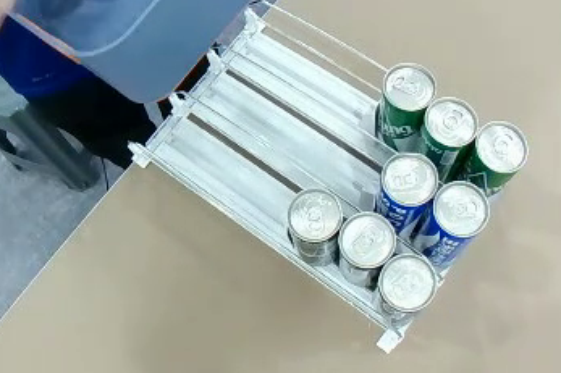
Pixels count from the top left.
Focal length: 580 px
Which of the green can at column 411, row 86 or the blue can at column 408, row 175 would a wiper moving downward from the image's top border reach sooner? the green can
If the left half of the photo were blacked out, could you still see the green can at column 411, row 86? yes
